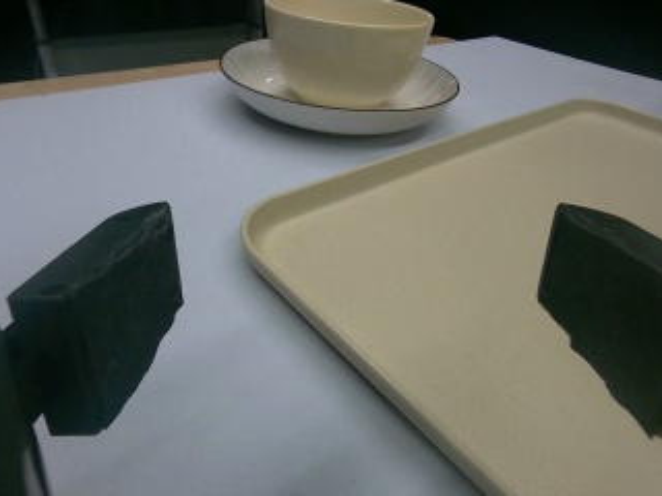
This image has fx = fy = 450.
Between point (178, 437) and point (286, 149), which is further from where the shot was taken?
Answer: Point (286, 149).
What's the distance to point (648, 100) from the camera position?
Answer: About 18.2 in.
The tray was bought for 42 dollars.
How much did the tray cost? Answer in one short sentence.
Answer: The tray cost 42 dollars.
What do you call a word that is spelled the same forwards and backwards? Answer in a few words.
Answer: A palindrome
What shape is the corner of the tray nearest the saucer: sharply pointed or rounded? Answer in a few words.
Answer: Rounded
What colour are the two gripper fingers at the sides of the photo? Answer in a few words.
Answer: Black or very dark
Hey, which is nearer the camera, point (193, 36) or the bowl seen at (348, 48)?
Answer: The bowl seen at (348, 48).
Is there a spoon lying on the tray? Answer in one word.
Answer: No
